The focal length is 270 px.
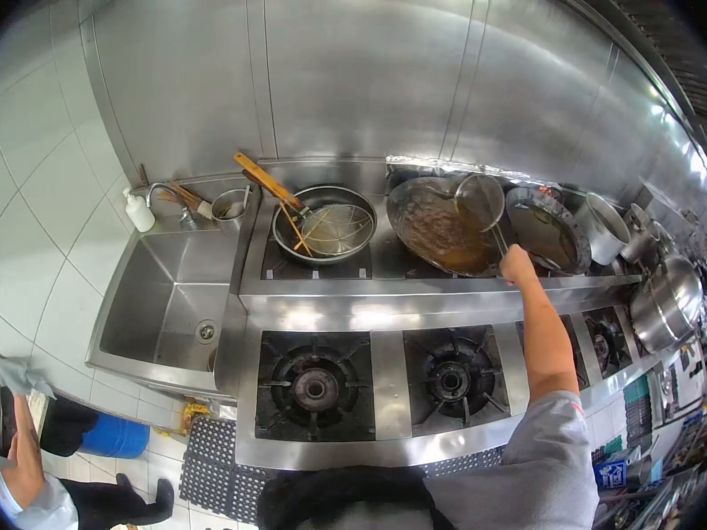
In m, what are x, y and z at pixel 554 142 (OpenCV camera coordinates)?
(0.773, -0.473, 0.746)

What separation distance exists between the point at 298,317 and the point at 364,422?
351 mm

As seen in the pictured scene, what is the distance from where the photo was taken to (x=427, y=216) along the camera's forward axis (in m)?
0.772

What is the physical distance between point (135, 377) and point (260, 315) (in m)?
0.701

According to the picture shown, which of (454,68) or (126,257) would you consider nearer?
(454,68)

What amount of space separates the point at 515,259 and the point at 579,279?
2.058ft

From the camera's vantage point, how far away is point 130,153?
2.282 ft

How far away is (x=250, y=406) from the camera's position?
584 millimetres

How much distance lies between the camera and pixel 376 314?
787 millimetres

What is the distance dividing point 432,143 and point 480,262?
0.412 meters

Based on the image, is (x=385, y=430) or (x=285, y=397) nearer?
(x=385, y=430)

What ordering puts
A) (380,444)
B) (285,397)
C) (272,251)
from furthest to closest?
(272,251)
(285,397)
(380,444)

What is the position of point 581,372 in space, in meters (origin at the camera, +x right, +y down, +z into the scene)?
(0.790, 0.361, 0.625)

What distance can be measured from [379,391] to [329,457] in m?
0.215

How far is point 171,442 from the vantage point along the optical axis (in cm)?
95.7

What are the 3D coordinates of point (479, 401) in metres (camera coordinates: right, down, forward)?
(0.346, 0.367, 0.610)

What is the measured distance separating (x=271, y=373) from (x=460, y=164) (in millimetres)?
882

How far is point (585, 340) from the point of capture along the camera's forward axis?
70.2 centimetres

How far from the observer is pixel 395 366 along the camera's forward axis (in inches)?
26.37

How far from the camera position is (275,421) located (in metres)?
0.569

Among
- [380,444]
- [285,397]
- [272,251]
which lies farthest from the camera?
[272,251]

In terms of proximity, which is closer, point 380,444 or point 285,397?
point 380,444

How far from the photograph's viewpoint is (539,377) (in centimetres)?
31.6
